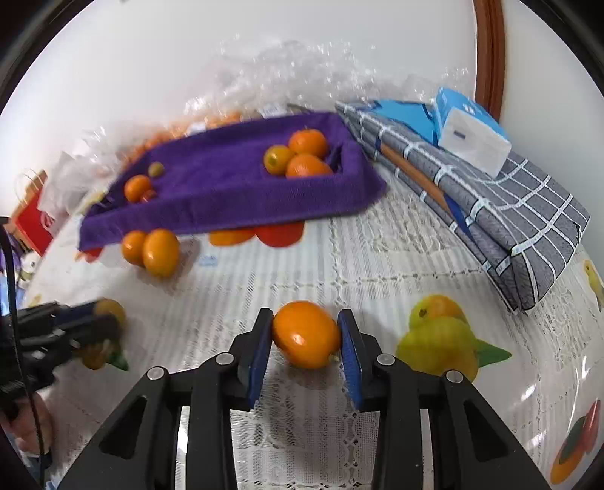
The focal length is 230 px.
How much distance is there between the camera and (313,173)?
0.580ft

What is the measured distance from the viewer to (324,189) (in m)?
0.17

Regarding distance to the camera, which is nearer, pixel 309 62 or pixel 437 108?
pixel 437 108

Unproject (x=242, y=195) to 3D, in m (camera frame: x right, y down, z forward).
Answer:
(-0.049, -0.047, 0.169)

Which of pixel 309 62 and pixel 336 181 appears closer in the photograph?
pixel 336 181

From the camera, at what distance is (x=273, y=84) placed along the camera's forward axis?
1.159 ft

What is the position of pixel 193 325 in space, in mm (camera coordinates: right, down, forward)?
(-74, 45, 134)

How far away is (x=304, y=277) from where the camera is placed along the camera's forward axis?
0.15 meters

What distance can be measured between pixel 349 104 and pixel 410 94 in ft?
0.72

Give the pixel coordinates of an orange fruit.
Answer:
[306, 334]

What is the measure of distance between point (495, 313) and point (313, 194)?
15.8cm

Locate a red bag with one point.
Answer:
(32, 222)

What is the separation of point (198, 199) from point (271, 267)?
0.274 ft

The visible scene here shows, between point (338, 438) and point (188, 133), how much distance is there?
50.1 cm

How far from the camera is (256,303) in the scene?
0.14m

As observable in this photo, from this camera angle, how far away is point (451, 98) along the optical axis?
199 mm

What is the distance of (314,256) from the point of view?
0.16m

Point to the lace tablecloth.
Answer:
(396, 271)

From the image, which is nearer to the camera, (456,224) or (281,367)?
(281,367)

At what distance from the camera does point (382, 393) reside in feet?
0.21

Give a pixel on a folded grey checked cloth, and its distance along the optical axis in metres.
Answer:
(491, 192), 0.168 metres
